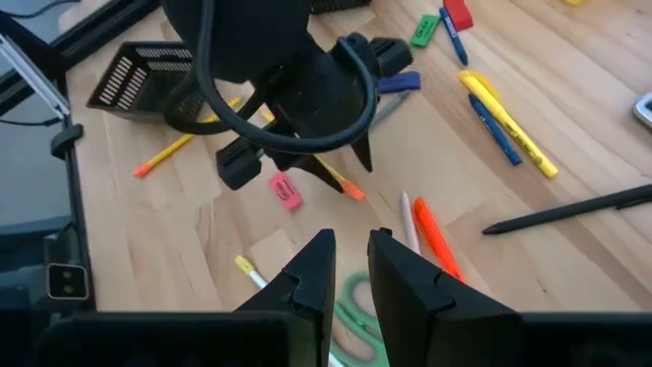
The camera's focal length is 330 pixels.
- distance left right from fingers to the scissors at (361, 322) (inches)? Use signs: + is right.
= +0.9
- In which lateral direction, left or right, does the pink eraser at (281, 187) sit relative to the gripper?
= left
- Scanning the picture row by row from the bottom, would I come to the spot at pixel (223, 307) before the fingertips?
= yes
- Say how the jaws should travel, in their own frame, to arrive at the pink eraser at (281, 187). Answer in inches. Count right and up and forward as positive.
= (-2.2, -2.9, +9.6)
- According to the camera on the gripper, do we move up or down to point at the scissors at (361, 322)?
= down
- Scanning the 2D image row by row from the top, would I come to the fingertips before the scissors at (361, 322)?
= yes
